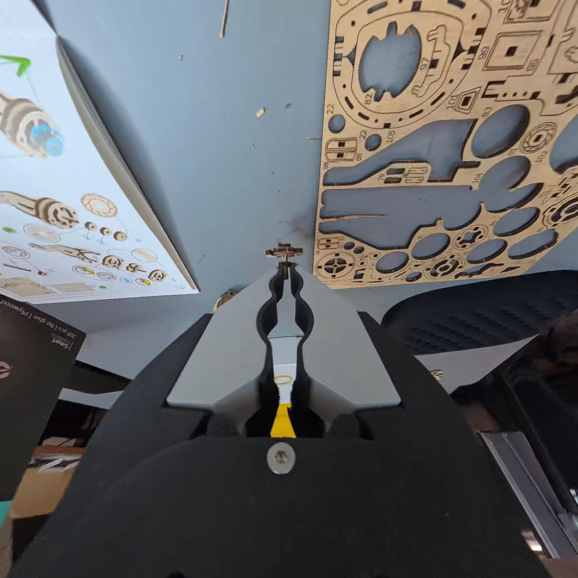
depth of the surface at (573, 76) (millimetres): 97
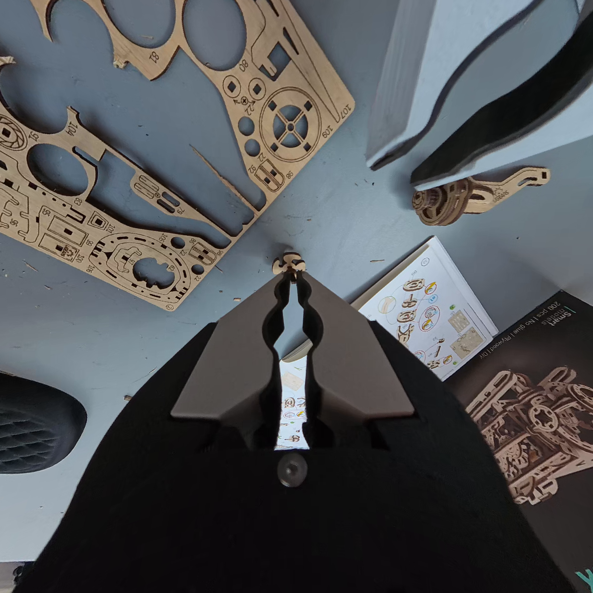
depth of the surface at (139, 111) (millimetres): 113
